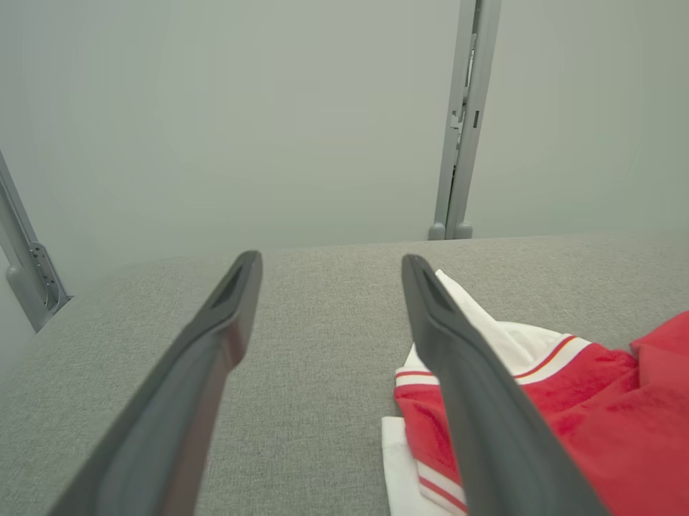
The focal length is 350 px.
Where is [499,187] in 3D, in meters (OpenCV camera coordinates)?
(0.360, -0.166, 0.837)

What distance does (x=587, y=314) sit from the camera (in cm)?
35.4

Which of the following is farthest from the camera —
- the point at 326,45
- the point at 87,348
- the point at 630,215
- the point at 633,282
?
the point at 630,215

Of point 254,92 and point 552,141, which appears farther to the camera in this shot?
point 552,141

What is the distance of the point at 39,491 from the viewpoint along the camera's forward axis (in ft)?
0.686

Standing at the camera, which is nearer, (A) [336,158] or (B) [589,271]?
(B) [589,271]

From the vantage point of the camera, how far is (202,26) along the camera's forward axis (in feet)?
2.018

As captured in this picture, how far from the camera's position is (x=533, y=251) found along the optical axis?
18.80 inches

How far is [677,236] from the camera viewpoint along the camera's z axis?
533 mm

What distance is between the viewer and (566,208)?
2.888 ft

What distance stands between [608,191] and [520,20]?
0.465 meters

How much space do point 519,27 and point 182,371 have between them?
85.4 centimetres

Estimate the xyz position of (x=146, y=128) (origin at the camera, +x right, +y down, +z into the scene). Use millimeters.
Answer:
(-411, -269, 688)

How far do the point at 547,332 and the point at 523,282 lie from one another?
0.378 feet

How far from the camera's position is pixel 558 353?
0.280m

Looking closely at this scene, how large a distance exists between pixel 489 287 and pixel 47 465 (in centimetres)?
41.5

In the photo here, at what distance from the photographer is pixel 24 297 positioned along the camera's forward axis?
26.88 inches

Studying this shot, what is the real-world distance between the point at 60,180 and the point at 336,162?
0.612 metres

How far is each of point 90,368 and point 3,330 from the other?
0.562 m

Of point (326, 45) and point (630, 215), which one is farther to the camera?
point (630, 215)

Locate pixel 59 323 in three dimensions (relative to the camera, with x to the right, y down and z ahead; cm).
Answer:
(-32.0, 7.4, 36.8)

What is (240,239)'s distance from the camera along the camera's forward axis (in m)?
0.837

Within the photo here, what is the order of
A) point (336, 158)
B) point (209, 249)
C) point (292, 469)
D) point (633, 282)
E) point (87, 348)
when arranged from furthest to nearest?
point (209, 249) → point (336, 158) → point (633, 282) → point (87, 348) → point (292, 469)
